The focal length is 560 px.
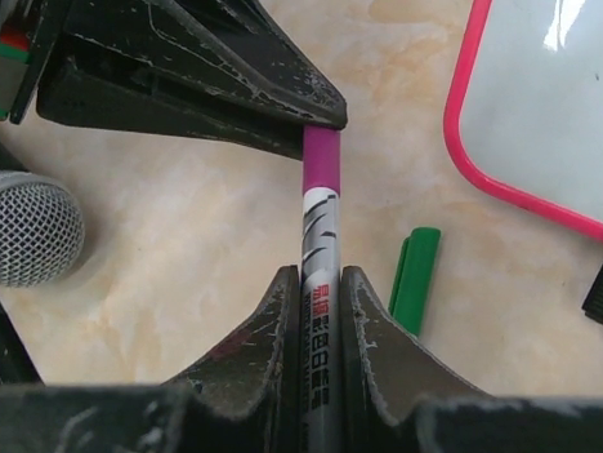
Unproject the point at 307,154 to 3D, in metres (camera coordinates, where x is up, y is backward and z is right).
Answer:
(0.022, -0.166, 0.002)

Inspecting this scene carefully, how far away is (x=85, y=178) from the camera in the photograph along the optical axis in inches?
11.66

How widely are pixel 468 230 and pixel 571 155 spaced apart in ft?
0.174

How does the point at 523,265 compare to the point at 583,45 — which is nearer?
the point at 583,45

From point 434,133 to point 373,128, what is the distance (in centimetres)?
2.9

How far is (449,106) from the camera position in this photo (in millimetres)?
199

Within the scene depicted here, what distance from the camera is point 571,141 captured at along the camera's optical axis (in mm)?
177

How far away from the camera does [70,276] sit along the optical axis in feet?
0.894

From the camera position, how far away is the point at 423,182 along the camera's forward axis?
23.4 centimetres

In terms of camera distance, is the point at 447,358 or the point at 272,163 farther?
the point at 272,163

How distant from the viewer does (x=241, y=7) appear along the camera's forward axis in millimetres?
162

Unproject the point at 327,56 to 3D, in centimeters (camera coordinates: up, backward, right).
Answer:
(8.6, -27.9, 1.4)

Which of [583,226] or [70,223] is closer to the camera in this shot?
[583,226]

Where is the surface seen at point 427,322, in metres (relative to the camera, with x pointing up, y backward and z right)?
(-0.036, -0.210, 0.048)

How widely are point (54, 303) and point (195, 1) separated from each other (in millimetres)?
175

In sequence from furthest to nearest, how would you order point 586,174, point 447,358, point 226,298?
1. point 226,298
2. point 447,358
3. point 586,174

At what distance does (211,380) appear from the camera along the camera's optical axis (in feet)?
0.250

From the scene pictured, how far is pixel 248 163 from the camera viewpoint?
0.267 m

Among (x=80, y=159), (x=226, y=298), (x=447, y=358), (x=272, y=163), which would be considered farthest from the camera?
(x=80, y=159)

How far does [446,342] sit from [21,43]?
16.4cm

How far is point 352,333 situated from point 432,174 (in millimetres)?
151

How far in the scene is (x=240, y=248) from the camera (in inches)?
9.81

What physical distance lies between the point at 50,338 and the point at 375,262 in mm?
152
